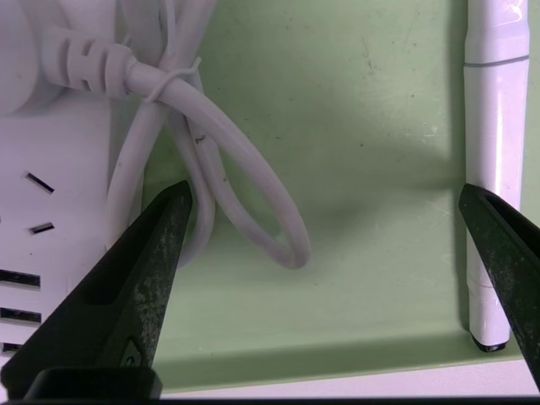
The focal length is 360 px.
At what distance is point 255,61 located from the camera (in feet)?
0.38

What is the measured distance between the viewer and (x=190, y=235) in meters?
0.14

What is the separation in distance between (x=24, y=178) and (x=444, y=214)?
147mm

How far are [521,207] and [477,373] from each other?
0.296 feet

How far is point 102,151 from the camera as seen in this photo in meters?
0.11

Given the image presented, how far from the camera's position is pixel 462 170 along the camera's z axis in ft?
0.42

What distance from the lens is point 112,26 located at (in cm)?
10.0

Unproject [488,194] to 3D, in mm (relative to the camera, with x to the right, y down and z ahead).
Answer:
(69, -2, 109)

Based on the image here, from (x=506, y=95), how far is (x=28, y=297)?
0.17 metres

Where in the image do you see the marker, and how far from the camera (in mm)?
(494,141), 109 mm

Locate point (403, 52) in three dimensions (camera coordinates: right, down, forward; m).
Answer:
(0.043, -0.048, 0.114)

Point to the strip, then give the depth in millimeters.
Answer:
(5, 225), 126 millimeters

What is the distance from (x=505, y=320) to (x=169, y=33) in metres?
0.16

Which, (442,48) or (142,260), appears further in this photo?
(442,48)

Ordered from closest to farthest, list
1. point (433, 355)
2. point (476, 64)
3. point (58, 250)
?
point (476, 64) → point (58, 250) → point (433, 355)

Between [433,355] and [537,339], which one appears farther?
[433,355]

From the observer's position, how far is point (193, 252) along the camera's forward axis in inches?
5.54

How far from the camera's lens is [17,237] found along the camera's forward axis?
0.13 meters

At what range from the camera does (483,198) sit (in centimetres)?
10.6
